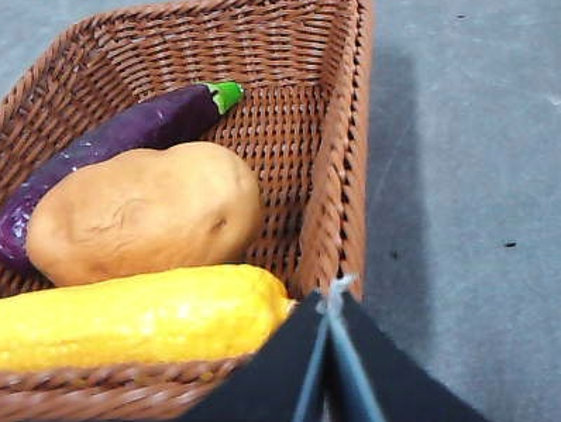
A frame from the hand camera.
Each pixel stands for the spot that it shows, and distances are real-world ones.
The Euclidean distance from pixel x=34, y=187 to pixel x=172, y=268 measures 8.8 cm.
The Euclidean distance from pixel x=471, y=275 to pixel x=0, y=264 measures 21.1 cm.
The Euclidean distance from pixel x=241, y=9 to pixel x=78, y=336 measures 24.1 cm.
Looking through the camera, pixel x=27, y=242 is about 26.0 cm away.
As for pixel x=172, y=268 and pixel x=0, y=264, the farther away is pixel x=0, y=264.
Relative to the camera, pixel x=471, y=275 is deeper than pixel x=78, y=336 by 4.3 cm.
